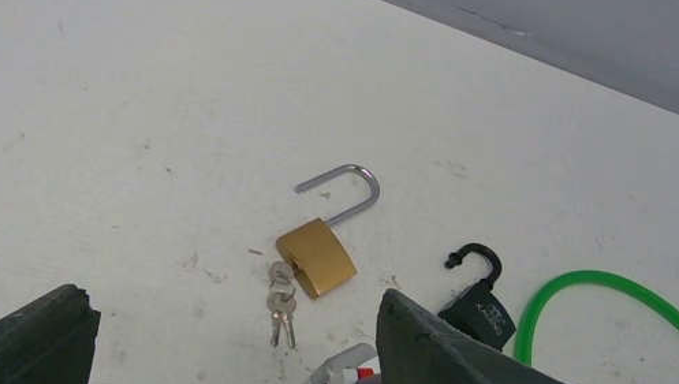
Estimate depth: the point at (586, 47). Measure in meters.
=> 0.795 meters
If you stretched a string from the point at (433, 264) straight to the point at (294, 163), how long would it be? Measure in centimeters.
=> 15.4 centimeters
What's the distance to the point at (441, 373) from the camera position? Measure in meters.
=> 0.095 meters
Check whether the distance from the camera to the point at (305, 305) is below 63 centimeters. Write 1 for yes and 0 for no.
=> 1
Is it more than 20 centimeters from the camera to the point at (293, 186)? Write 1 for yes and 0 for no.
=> 1
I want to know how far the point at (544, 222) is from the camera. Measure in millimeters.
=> 637 millimeters
